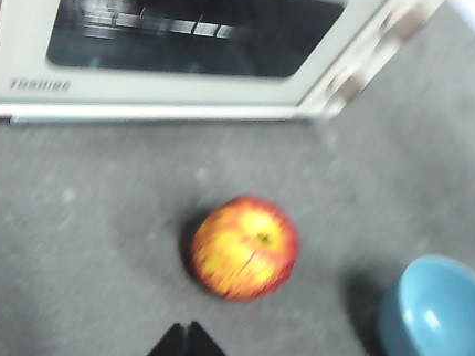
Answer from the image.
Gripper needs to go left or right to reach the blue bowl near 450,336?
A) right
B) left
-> A) right
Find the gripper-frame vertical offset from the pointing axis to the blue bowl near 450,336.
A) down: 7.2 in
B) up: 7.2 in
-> A) down: 7.2 in
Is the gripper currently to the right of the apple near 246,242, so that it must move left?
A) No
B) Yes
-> A) No
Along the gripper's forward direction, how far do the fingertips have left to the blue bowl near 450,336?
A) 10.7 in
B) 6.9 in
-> A) 10.7 in
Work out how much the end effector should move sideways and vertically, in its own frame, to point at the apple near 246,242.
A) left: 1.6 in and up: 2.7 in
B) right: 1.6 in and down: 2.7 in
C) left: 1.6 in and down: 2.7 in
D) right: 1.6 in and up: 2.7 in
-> B) right: 1.6 in and down: 2.7 in
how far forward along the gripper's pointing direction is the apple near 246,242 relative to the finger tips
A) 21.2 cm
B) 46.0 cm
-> A) 21.2 cm
